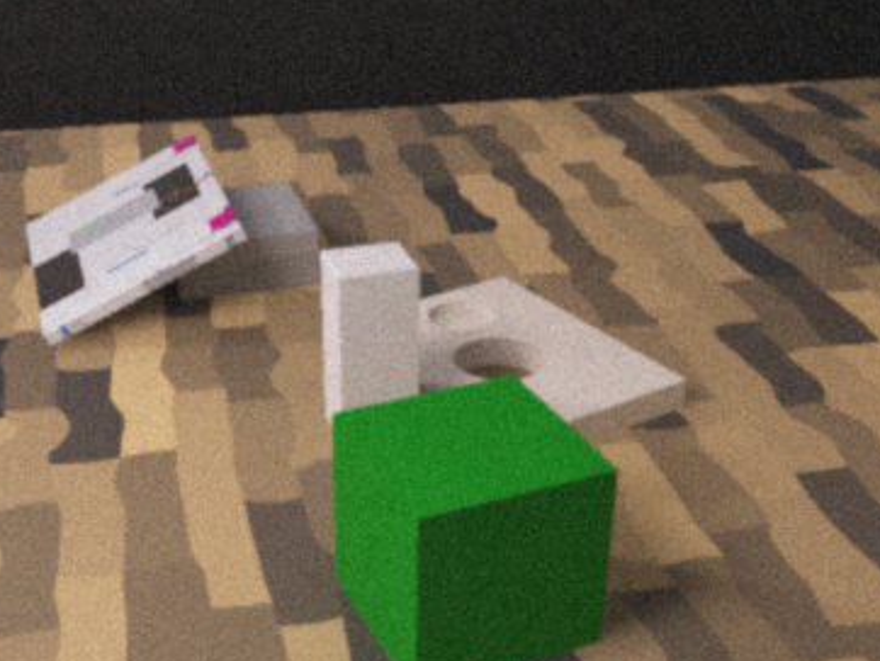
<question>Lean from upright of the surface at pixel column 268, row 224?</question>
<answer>89°</answer>
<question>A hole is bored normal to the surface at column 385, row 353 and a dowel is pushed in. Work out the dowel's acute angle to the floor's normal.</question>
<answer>90°</answer>
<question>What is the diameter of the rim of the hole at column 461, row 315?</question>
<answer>2.7 cm</answer>
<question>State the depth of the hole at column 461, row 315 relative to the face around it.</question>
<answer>0.5 cm</answer>
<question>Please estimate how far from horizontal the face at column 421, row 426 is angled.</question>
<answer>0°</answer>
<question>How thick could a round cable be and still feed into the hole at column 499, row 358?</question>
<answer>3.5 cm</answer>
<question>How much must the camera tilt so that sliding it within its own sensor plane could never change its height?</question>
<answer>64°</answer>
